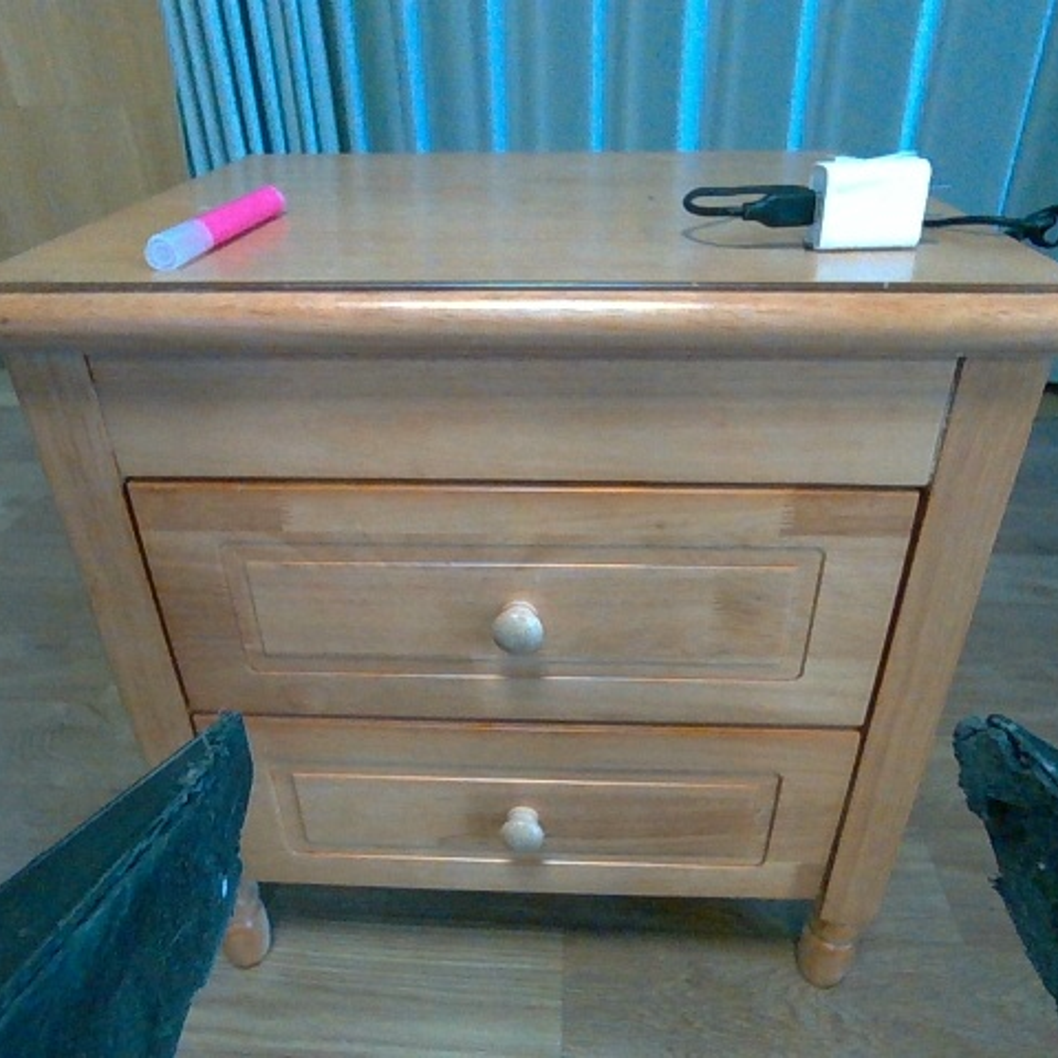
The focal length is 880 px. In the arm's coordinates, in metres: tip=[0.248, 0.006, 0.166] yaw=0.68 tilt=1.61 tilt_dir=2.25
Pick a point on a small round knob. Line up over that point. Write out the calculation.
Small round knob: at (519, 629)
Going straight down, the gripper lands: below the picture
Error right in the picture ≈ -0.017 m
Error up in the picture ≈ 0.279 m
Picture right, in the arm's axes = (cos(yaw), sin(yaw)) = (cos(0.68), sin(0.68)) = (0.778, 0.629)
Picture up, in the arm's axes = (-sin(yaw), cos(yaw)) = (-0.629, 0.778)
Move = error right × picture right + error up × picture up = -0.017 × (0.778, 0.629) + 0.279 × (-0.629, 0.778) = (-0.189, 0.206) m
Goal = tip + move = (0.248, 0.006) + (-0.189, 0.206) = (0.059, 0.212) m
Length of the move = √((-0.189)² + 0.206²) = 0.280 m
Already lined up (within 0.02 m)? 0.280 ≥ 0.02, so no
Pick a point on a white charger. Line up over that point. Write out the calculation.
White charger: at (869, 199)
Going straight down, the gripper lands: below the picture
Error right in the picture ≈ 0.145 m
Error up in the picture ≈ 0.335 m
Picture right, in the arm's axes = (cos(yaw), sin(yaw)) = (cos(0.68), sin(0.68)) = (0.778, 0.629)
Picture up, in the arm's axes = (-sin(yaw), cos(yaw)) = (-0.629, 0.778)
Move = error right × picture right + error up × picture up = 0.145 × (0.778, 0.629) + 0.335 × (-0.629, 0.778) = (-0.098, 0.352) m
Goal = tip + move = (0.248, 0.006) + (-0.098, 0.352) = (0.150, 0.358) m
Length of the move = √((-0.098)² + 0.352²) = 0.365 m
Already lined up (within 0.02 m)? 0.365 ≥ 0.02, so no
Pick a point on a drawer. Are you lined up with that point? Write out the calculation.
Drawer: at (371, 607)
Going straight down, the gripper lands: below the picture
Error right in the picture ≈ -0.092 m
Error up in the picture ≈ 0.301 m
Picture right, in the arm's axes = (cos(yaw), sin(yaw)) = (cos(0.68), sin(0.68)) = (0.778, 0.629)
Picture up, in the arm's axes = (-sin(yaw), cos(yaw)) = (-0.629, 0.778)
Move = error right × picture right + error up × picture up = -0.092 × (0.778, 0.629) + 0.301 × (-0.629, 0.778) = (-0.261, 0.176) m
Goal = tip + move = (0.248, 0.006) + (-0.261, 0.176) = (-0.013, 0.182) m
Length of the move = √((-0.261)² + 0.176²) = 0.315 m
Lined up (within 0.02 m)? 0.315 ≥ 0.02, so no
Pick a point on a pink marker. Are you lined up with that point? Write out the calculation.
Pink marker: at (219, 228)
Going straight down, the gripper lands: below the picture
Error right in the picture ≈ -0.155 m
Error up in the picture ≈ 0.359 m
Picture right, in the arm's axes = (cos(yaw), sin(yaw)) = (cos(0.68), sin(0.68)) = (0.778, 0.629)
Picture up, in the arm's axes = (-sin(yaw), cos(yaw)) = (-0.629, 0.778)
Move = error right × picture right + error up × picture up = -0.155 × (0.778, 0.629) + 0.359 × (-0.629, 0.778) = (-0.346, 0.182) m
Goal = tip + move = (0.248, 0.006) + (-0.346, 0.182) = (-0.098, 0.188) m
Length of the move = √((-0.346)² + 0.182²) = 0.391 m
Lined up (within 0.02 m)? 0.391 ≥ 0.02, so no
